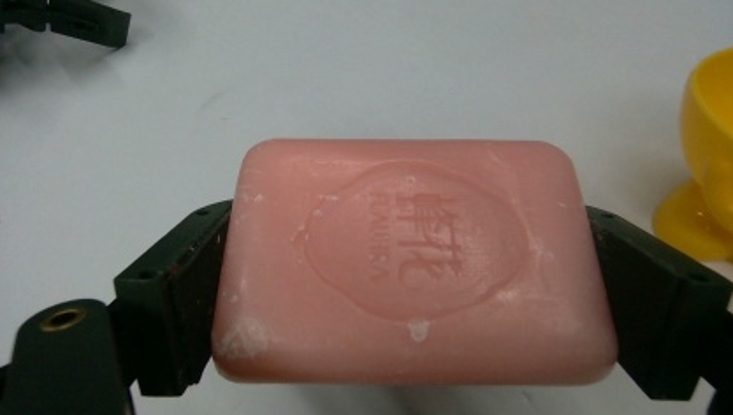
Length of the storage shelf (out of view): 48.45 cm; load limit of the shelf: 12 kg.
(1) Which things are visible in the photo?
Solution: Pink soap bar, yellow object, black gripper parts
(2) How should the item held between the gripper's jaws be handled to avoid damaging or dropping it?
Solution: It should be gripped gently but securely and kept dry, as it becomes slippery when wet.
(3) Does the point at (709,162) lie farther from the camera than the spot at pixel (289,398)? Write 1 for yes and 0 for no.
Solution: 0
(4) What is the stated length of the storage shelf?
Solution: The stated length of the storage shelf is 48.45 cm.
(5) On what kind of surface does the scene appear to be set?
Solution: A plain, pale surface
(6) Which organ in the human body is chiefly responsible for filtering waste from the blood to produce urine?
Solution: The kidney is chiefly responsible for filtering waste from the blood to produce urine.
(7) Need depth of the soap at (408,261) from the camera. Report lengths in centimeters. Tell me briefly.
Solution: That's 7.2 centimeters.
